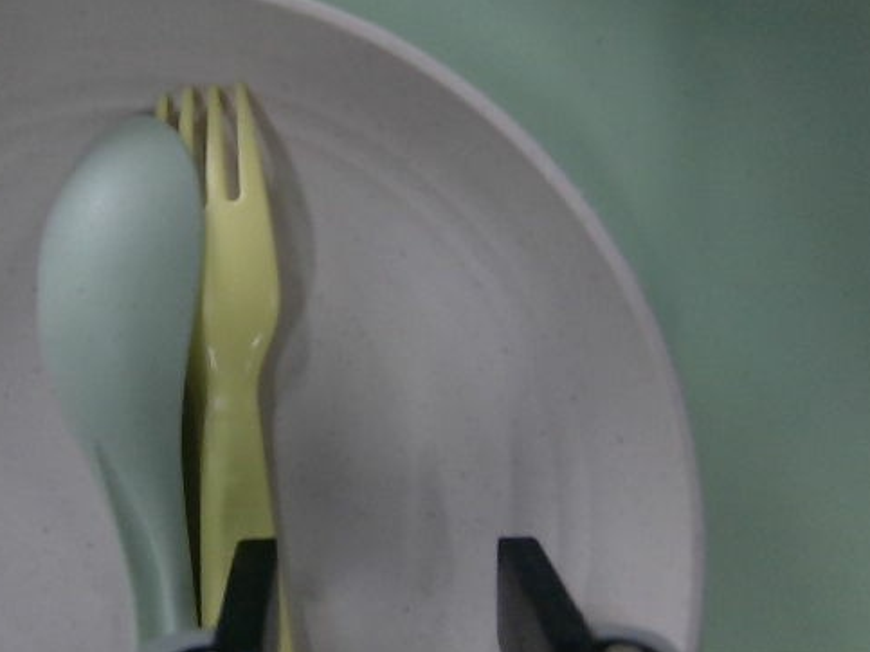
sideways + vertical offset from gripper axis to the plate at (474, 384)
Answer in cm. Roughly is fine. 2cm right and 4cm up
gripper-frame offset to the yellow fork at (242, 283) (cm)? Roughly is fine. 3cm left, 6cm up and 1cm forward
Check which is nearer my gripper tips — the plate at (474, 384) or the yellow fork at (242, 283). the plate
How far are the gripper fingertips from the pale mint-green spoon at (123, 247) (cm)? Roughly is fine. 8cm
